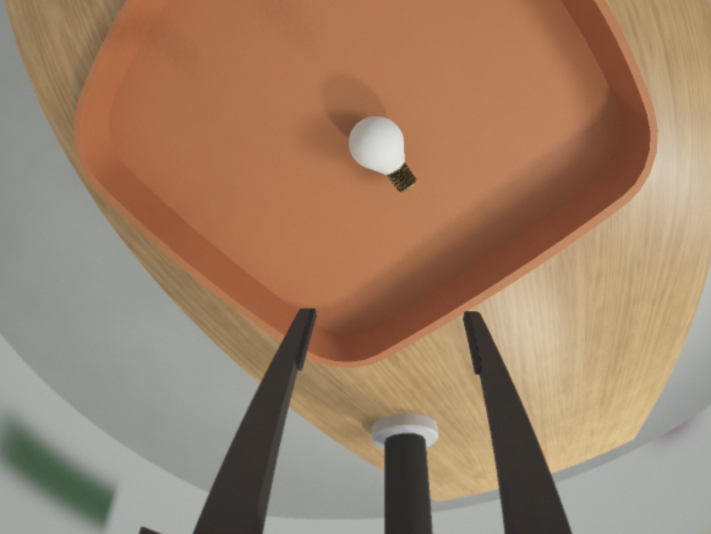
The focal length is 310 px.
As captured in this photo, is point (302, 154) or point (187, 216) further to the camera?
point (187, 216)

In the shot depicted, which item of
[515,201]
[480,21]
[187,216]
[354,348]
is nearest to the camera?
[480,21]

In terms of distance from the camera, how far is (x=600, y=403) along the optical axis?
1.147 feet

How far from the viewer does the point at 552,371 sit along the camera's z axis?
299 mm

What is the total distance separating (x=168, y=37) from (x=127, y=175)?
0.107 metres

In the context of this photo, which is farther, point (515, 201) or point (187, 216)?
point (187, 216)

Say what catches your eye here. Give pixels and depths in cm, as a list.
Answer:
- tray [332,53]: 14.9 cm
- bulb [382,150]: 15.2 cm

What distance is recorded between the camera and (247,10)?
0.133 metres

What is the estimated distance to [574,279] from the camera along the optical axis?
225 millimetres

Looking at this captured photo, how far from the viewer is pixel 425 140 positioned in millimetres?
175

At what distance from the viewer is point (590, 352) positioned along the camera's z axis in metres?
0.278

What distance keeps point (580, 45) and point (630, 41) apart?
0.050m

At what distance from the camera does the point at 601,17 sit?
0.089 meters

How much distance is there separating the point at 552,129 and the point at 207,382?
179.6 cm

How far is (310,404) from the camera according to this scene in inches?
14.07

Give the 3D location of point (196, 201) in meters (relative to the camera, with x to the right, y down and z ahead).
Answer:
(-0.119, -0.049, 0.209)

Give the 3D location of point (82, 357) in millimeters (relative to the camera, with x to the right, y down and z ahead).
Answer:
(-2041, 616, 1606)

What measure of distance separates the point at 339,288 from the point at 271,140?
0.403 feet
